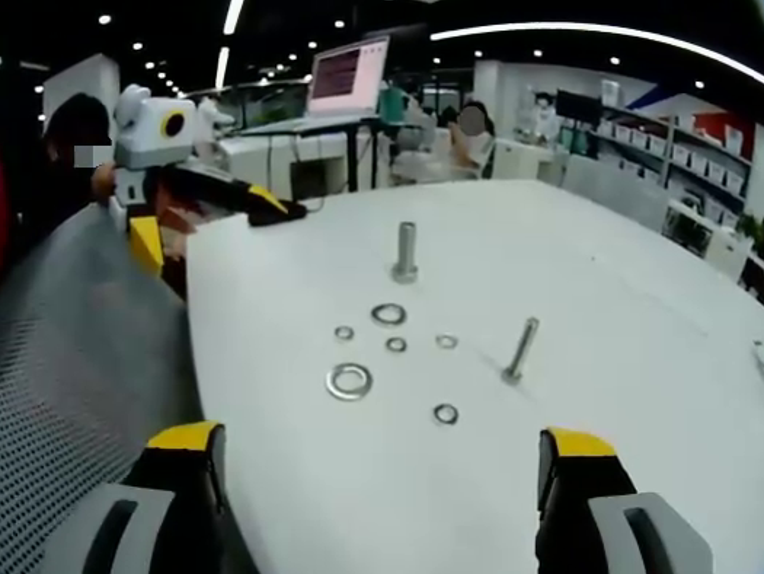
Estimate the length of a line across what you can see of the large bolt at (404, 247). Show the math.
Real size ≈ 7.0 cm
Edges: (404, 222), (404, 283)
Size in pixels = 283 - 222 = 61 px
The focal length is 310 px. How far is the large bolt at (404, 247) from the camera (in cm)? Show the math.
Depth = focal length × real size / size in pixels = 310 × 7.0 / 61 = 35.6 cm
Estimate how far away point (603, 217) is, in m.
0.701
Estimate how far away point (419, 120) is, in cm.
218.5
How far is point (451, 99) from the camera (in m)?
4.755
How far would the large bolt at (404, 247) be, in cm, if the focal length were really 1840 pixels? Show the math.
Depth = focal length × real size / size in pixels = 1840 × 7.0 / 61 = 211.1 cm
